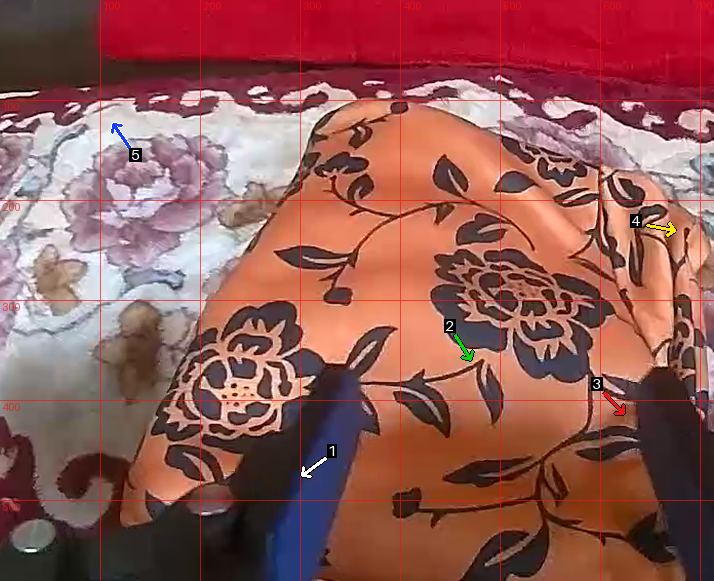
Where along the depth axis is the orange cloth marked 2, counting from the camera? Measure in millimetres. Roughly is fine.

239 mm

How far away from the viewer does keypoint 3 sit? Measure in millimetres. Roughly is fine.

227 mm

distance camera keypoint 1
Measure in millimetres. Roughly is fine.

95 mm

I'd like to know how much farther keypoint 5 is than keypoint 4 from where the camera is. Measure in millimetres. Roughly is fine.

224 mm

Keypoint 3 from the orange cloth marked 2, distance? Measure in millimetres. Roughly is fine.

64 mm

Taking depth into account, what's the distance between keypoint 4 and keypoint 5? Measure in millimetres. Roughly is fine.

442 mm

